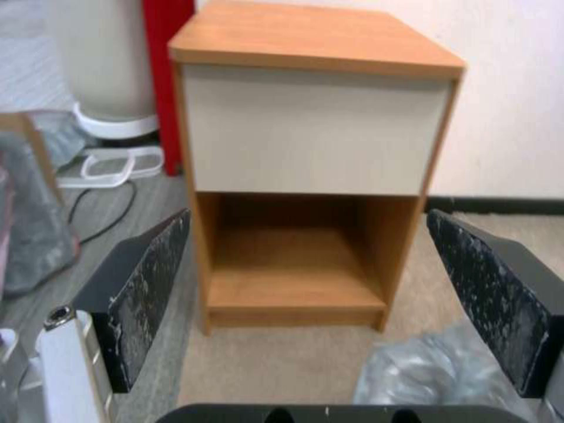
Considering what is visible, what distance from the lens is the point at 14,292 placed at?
24.26 inches

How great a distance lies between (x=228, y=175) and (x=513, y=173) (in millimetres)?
916

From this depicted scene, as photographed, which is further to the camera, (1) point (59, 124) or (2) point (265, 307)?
(1) point (59, 124)

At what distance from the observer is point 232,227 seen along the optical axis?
28.20 inches

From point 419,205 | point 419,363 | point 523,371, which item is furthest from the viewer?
point 419,205

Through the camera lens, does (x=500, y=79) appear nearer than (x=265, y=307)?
No

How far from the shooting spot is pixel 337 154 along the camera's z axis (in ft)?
1.402

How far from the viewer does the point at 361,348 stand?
23.88 inches

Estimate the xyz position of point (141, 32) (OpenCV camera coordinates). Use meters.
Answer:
(-0.440, -0.420, 0.897)

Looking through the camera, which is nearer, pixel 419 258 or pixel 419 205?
pixel 419 205

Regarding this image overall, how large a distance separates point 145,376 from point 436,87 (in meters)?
0.612

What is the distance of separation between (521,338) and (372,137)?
0.361 meters

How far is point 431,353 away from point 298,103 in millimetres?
271

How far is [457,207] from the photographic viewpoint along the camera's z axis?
929 mm

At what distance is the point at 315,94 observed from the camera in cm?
38.3

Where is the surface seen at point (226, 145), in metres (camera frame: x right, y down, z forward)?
(-0.079, -0.070, 0.411)

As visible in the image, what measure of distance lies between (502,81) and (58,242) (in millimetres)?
1153

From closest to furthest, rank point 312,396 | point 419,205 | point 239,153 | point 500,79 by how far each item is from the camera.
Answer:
point 239,153
point 419,205
point 312,396
point 500,79

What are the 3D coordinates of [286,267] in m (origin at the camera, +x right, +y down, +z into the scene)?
(0.013, 0.094, 0.646)

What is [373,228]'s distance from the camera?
67.1 centimetres

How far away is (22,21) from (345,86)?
9.771 feet

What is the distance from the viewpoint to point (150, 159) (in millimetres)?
1027

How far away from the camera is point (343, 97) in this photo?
1.267 ft
